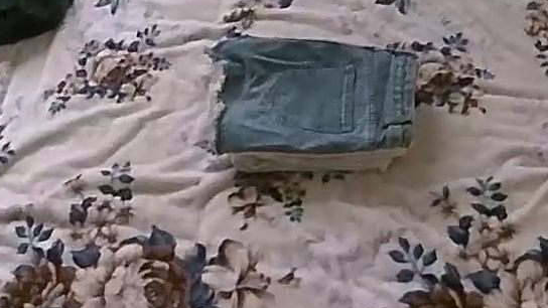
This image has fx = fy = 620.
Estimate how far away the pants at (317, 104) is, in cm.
107.6
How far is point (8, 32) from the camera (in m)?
1.250
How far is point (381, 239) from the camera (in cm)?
96.6
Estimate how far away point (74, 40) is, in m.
1.249
